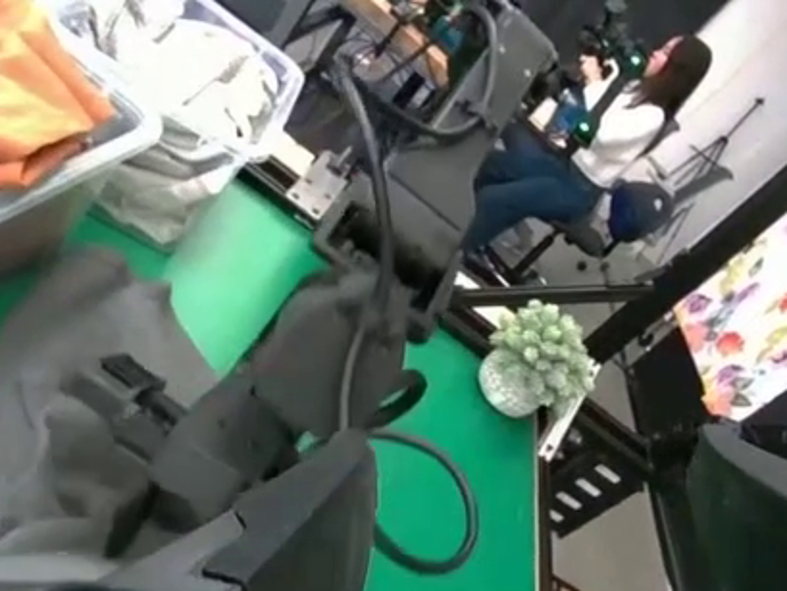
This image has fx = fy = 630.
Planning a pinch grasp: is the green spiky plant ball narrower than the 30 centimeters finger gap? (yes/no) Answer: yes
